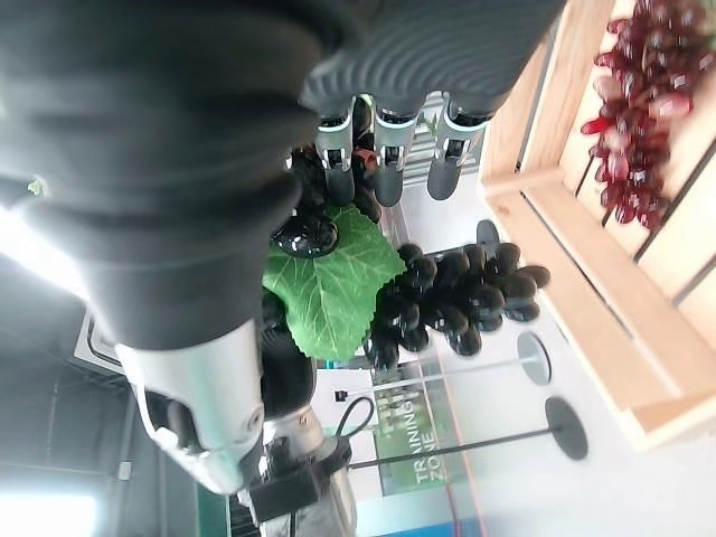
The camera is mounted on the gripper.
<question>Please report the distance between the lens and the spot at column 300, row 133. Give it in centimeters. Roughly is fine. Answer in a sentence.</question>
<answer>In this image, the depth of the spot at column 300, row 133 is roughly 6 cm.</answer>
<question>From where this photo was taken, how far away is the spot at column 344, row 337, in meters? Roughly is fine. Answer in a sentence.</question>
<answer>Relative to the camera, the spot at column 344, row 337 sits at a depth of 0.17 m.</answer>
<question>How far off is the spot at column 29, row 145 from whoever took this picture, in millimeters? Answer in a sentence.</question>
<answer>The spot at column 29, row 145 is at a depth of 48 mm.</answer>
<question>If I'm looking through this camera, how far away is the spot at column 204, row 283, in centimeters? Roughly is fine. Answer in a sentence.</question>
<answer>The spot at column 204, row 283 has a depth from the camera of 7 cm.</answer>
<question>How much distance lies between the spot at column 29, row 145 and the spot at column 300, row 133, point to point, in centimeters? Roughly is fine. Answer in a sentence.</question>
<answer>The spot at column 300, row 133 lies at a distance from the spot at column 29, row 145 of about 4 cm.</answer>
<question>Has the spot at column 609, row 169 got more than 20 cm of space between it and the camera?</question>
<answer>yes</answer>
